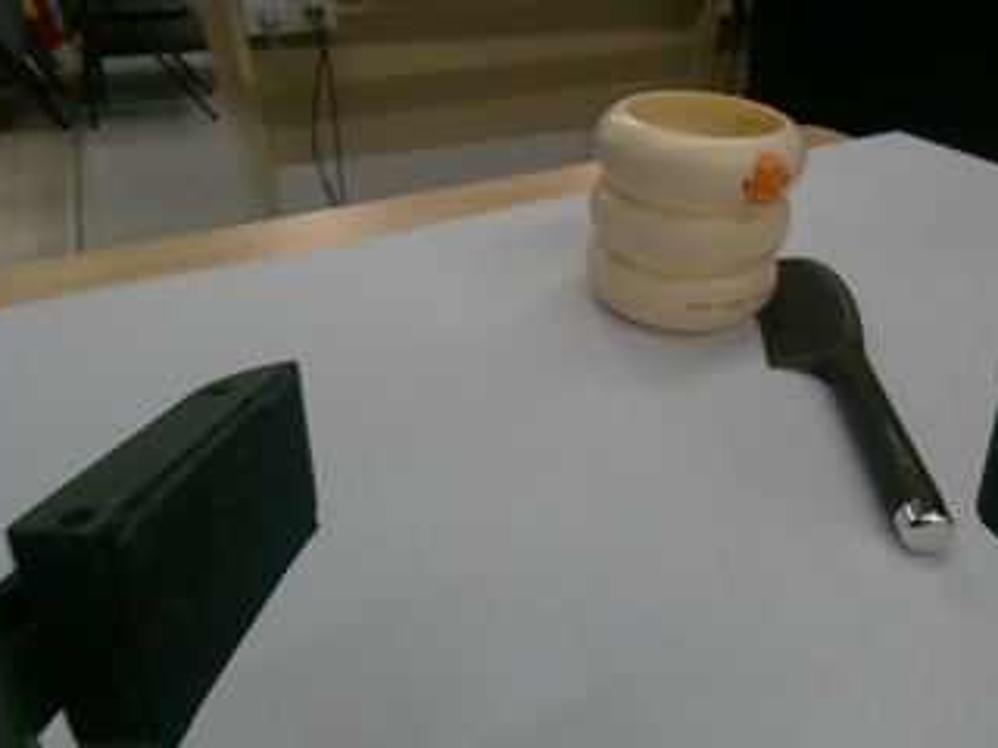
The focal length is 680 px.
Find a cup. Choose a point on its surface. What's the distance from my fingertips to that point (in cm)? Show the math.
Where the fingertips would meet: at (635, 412), depth ≈ 11.2 cm
Cup: at (693, 210), depth ≈ 30.3 cm
Forward = object depth − fingertip depth = 30.3 − 11.2 = 19.1 cm
Right of the fingertips ≈ 4.5 cm
Down from the fingertips ≈ -8.0 cm
Total distance = √(forward² + right² + down²) = √(19.1² + 4.5² + (-8.0)²) = 21.2 cm
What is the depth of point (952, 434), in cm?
28.8
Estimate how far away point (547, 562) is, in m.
0.227
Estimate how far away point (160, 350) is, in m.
0.313
